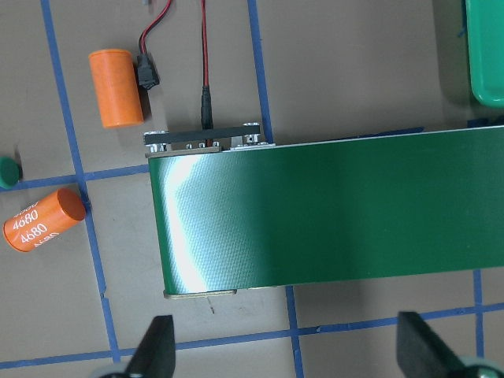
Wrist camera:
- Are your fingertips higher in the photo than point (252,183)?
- No.
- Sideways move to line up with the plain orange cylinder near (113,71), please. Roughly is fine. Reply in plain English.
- Estimate: 0.17 m left.
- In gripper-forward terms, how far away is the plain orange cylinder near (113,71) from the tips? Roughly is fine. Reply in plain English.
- The plain orange cylinder near (113,71) is 0.25 m ahead.
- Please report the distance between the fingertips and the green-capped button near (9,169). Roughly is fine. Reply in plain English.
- 0.42 m away.
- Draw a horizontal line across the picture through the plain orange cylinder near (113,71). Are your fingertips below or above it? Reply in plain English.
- The fingertips appear below the plain orange cylinder near (113,71) in the picture.
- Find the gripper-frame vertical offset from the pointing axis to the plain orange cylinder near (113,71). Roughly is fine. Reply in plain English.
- Go 0.16 m up.
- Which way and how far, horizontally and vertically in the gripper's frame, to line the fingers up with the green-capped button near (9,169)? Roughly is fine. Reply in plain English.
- The sideways and vertical offset from the gripper's axis to the green-capped button near (9,169) is 0.31 m left and 0.05 m up.
